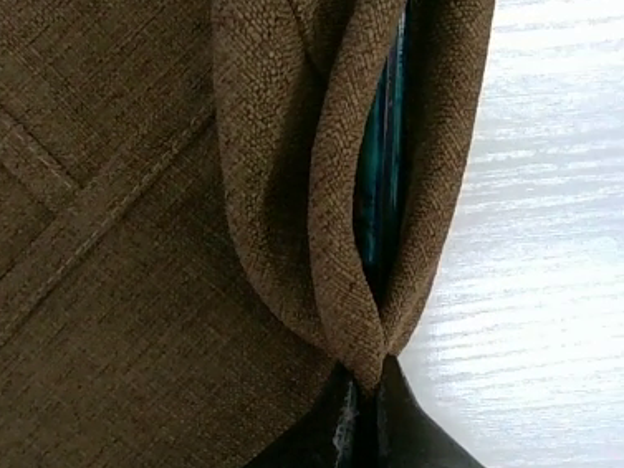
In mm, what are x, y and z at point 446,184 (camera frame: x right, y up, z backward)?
(28, 10, -133)

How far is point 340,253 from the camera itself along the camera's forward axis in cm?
12.6

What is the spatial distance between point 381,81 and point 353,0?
0.057 ft

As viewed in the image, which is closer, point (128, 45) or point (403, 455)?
point (403, 455)

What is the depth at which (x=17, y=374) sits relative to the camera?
159 millimetres

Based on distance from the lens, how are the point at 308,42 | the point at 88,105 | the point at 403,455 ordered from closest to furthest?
the point at 403,455 < the point at 308,42 < the point at 88,105

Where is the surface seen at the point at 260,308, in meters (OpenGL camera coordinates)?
(-0.012, -0.018, -0.153)

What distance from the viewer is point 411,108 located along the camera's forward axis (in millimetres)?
137

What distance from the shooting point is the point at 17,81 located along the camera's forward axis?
15.2 centimetres

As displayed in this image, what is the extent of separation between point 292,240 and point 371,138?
27 millimetres

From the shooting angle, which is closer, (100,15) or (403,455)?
(403,455)

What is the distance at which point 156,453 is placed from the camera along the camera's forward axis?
0.160 meters

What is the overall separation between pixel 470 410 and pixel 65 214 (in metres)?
0.108

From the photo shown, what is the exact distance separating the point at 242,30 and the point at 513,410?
0.361 ft

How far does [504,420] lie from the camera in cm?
16.0

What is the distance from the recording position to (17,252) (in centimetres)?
15.6

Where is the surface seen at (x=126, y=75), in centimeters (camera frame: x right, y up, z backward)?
(-4.1, 3.5, -15.1)

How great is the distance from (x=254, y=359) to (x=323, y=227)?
0.150 ft

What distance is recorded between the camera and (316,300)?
130 millimetres

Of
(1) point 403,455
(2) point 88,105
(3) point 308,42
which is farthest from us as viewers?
(2) point 88,105

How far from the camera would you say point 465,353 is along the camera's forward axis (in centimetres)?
15.8

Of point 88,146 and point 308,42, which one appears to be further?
point 88,146

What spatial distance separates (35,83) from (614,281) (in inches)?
5.63
